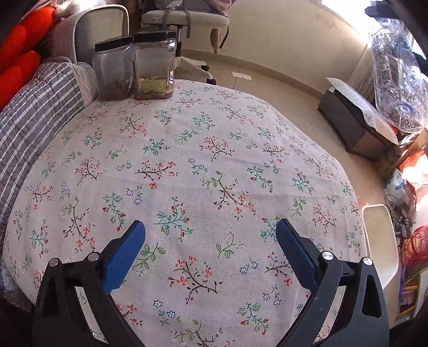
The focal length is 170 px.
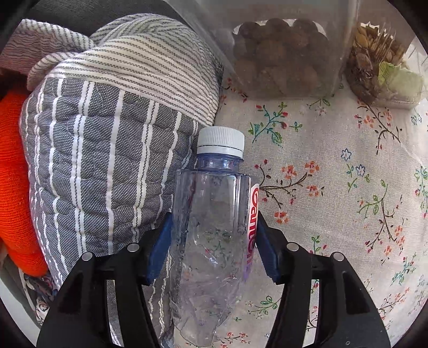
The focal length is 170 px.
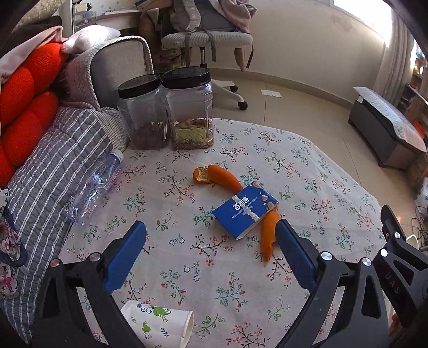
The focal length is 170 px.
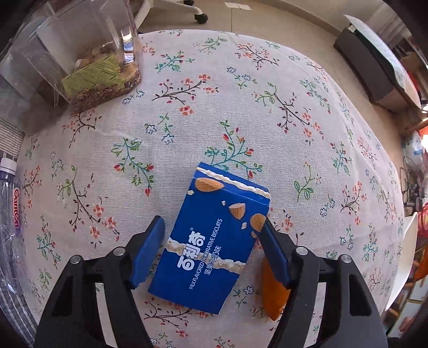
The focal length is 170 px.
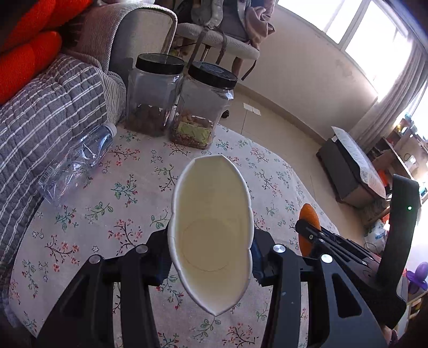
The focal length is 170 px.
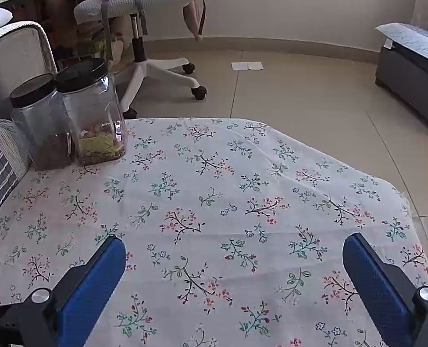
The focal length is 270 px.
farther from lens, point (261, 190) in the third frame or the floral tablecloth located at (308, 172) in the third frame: The floral tablecloth located at (308, 172) in the third frame.
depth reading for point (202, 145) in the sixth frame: 46.6 cm.
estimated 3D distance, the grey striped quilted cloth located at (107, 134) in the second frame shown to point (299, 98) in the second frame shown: 13.6 cm.
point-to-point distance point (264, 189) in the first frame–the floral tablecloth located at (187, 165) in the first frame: 12.1 cm.
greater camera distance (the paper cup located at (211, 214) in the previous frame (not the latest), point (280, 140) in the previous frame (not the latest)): Point (280, 140) in the previous frame (not the latest).
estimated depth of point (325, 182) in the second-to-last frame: 110.3 cm.
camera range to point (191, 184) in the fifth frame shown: 9.8 cm.
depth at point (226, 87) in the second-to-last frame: 25.5 cm.
